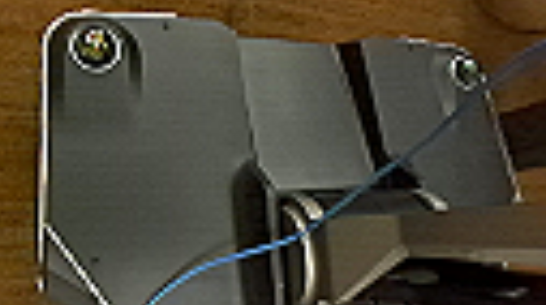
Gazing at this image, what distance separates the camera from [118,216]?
1.265ft

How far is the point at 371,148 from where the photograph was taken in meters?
0.558

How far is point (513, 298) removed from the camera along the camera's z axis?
0.255 m

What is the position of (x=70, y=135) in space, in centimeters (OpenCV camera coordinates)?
(-21.0, -1.8, 39.4)

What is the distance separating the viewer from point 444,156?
23.20 inches

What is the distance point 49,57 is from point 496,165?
2.110 ft

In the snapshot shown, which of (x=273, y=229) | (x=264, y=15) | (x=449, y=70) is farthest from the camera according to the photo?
(x=264, y=15)

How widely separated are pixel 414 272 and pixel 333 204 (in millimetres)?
101

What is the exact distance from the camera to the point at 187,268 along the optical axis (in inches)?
15.24

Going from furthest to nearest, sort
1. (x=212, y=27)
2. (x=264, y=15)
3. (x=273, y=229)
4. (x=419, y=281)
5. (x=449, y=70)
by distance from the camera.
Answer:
(x=264, y=15) > (x=449, y=70) > (x=212, y=27) > (x=273, y=229) > (x=419, y=281)

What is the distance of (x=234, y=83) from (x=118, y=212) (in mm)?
204

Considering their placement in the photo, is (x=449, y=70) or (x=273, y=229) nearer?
(x=273, y=229)

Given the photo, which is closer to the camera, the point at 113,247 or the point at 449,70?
the point at 113,247

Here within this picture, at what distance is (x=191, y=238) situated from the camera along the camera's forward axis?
1.312 ft

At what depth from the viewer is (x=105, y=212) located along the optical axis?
1.257ft

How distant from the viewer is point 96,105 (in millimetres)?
413

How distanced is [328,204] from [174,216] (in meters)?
0.161

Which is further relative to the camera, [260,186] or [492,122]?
[492,122]

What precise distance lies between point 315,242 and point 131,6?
1.984 ft

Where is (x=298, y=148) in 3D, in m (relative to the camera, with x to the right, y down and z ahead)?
(0.033, -0.005, 0.522)

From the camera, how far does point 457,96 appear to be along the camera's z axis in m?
0.625

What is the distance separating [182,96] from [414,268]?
0.992 feet

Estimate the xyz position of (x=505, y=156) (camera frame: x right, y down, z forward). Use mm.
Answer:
(366, 8, 641)
